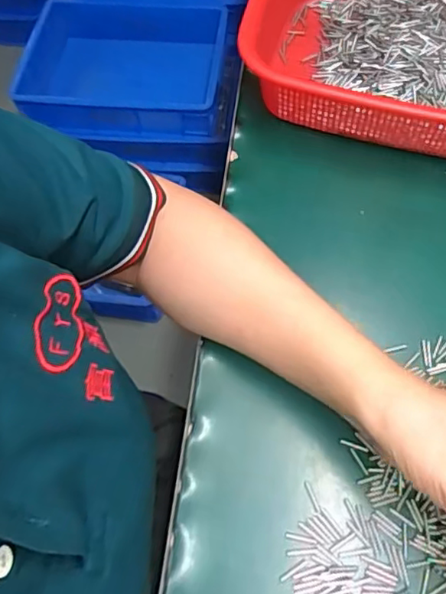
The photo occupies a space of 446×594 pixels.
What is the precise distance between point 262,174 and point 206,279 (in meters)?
0.138

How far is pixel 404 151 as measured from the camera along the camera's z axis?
441mm

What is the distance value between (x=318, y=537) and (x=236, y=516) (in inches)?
1.93

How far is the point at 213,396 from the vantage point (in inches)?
15.30

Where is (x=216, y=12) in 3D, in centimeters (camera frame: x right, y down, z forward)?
(-1.5, -62.3, 113.6)

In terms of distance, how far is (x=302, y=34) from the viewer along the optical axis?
1.628ft

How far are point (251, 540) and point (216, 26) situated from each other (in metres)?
1.095

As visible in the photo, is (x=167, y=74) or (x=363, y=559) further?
(x=167, y=74)

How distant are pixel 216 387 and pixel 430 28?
0.351 m

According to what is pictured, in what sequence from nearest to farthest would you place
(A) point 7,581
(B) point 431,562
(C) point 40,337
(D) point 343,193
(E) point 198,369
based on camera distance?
(A) point 7,581 < (C) point 40,337 < (B) point 431,562 < (E) point 198,369 < (D) point 343,193

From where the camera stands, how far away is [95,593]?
10.83 inches

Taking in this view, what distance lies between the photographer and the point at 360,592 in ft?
1.110

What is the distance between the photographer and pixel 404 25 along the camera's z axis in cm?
45.6

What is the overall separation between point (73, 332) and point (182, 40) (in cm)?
109.0

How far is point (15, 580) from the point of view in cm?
24.8

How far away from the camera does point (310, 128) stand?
45.3 centimetres

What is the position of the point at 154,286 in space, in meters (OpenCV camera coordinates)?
(-0.044, -0.010, 0.379)

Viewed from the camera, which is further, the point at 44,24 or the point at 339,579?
the point at 44,24

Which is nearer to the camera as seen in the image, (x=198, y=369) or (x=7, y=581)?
(x=7, y=581)

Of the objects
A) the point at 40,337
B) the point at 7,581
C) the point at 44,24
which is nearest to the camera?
the point at 7,581

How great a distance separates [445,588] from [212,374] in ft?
0.583

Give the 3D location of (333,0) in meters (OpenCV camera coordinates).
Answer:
(0.110, -0.295, 0.507)

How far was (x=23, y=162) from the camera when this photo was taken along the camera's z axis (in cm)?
28.0
